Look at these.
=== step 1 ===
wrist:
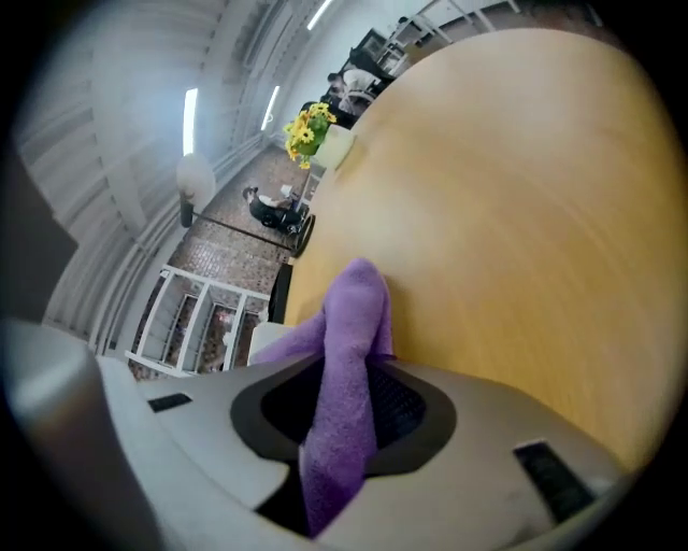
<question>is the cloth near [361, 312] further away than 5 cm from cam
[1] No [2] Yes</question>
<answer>[2]</answer>
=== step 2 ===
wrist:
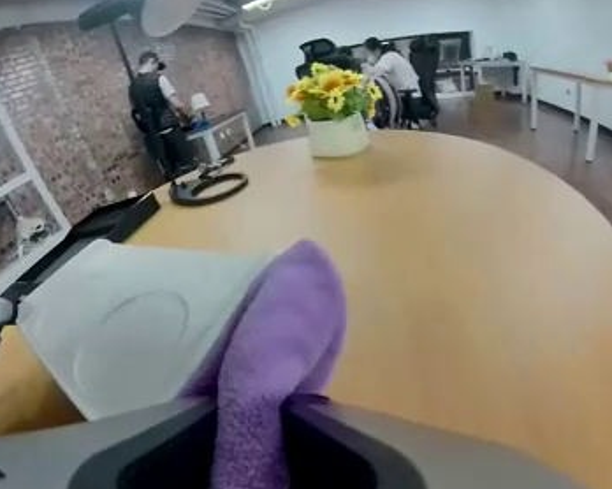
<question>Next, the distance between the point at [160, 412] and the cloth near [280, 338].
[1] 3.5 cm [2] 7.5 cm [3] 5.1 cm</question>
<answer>[3]</answer>
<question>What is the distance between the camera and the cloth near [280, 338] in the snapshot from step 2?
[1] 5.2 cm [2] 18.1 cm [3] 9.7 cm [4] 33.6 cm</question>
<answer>[3]</answer>
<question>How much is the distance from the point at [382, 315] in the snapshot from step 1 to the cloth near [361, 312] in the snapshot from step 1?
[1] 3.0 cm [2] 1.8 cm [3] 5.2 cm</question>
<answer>[2]</answer>
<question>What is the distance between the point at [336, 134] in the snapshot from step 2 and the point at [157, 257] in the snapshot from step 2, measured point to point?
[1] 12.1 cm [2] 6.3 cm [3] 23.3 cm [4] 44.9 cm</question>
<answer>[4]</answer>
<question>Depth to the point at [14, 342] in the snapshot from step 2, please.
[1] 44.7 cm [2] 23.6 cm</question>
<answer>[2]</answer>
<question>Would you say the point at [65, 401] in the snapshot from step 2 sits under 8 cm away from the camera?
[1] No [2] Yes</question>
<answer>[1]</answer>
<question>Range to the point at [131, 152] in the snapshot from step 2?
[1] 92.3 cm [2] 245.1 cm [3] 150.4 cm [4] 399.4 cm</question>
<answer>[2]</answer>
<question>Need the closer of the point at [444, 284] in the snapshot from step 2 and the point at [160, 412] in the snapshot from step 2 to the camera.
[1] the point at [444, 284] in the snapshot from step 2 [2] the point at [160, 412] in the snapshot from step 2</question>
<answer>[2]</answer>
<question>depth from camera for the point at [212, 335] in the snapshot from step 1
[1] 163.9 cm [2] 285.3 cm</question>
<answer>[1]</answer>
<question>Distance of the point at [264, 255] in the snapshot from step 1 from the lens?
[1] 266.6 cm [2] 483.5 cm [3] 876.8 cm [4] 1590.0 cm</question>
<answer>[1]</answer>
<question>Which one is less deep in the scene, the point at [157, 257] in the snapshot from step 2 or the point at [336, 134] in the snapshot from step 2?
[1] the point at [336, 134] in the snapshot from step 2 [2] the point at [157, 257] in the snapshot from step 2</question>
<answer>[2]</answer>
